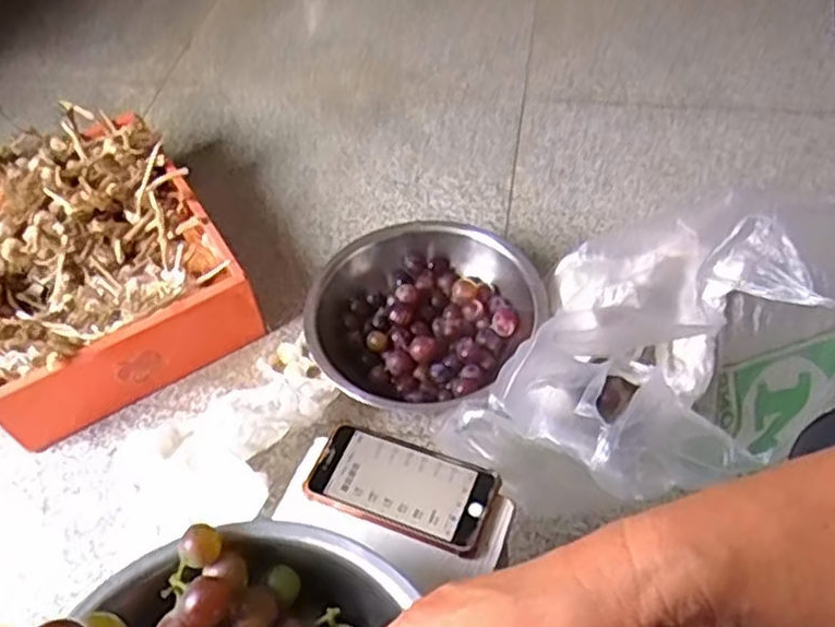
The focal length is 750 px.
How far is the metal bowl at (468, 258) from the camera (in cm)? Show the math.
Opposite edges: (303, 315), (549, 315)
True size across the view: about 28.3 cm
Size in the image = 549 - 303 = 246 px
Distance from the camera = focal length * true size / size in the image = 750 * 28.3 / 246 = 86.3 cm
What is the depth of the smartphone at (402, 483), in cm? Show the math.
Opposite edges: (319, 455), (487, 519)
True size across the view: about 13.6 cm
Size in the image = sqrt((487 - 319)^2 + (519 - 455)^2) = 180 px
Distance from the camera = focal length * true size / size in the image = 750 * 13.6 / 180 = 56.7 cm
